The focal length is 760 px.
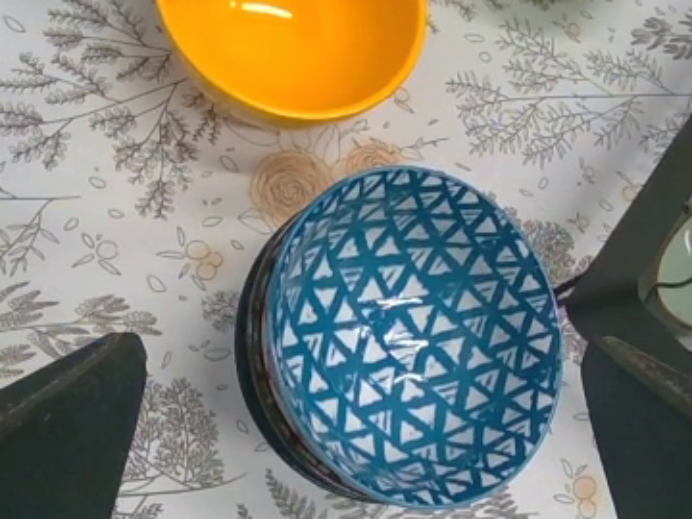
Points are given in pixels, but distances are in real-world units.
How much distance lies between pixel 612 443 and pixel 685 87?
0.358 m

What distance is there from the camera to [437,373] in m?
0.302

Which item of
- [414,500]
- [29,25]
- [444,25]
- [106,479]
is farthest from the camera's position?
[444,25]

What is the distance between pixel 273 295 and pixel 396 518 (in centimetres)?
14.6

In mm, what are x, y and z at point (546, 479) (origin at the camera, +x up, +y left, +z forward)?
(-104, -95, 352)

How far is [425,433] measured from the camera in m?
0.287

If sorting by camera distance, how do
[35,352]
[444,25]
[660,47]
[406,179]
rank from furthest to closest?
[660,47] → [444,25] → [35,352] → [406,179]

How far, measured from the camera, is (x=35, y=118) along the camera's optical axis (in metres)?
0.317

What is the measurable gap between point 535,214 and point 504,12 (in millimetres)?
112

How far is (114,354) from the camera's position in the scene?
135 mm

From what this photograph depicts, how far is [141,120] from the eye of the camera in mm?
330

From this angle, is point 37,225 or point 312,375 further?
point 37,225

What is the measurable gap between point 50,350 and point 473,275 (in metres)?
0.170

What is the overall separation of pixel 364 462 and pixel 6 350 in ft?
0.479

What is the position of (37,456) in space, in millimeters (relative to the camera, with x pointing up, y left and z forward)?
(-27, 43, 105)

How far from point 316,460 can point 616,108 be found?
0.904 feet

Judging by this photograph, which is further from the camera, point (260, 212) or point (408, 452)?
point (260, 212)

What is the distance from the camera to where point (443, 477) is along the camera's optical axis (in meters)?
0.258

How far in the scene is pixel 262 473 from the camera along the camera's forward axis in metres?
0.314

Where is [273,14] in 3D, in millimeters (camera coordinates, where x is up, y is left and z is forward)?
(108, 32, 334)

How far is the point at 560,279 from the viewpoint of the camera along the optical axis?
0.377 m

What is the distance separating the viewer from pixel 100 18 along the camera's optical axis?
13.15 inches

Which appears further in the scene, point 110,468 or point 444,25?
point 444,25
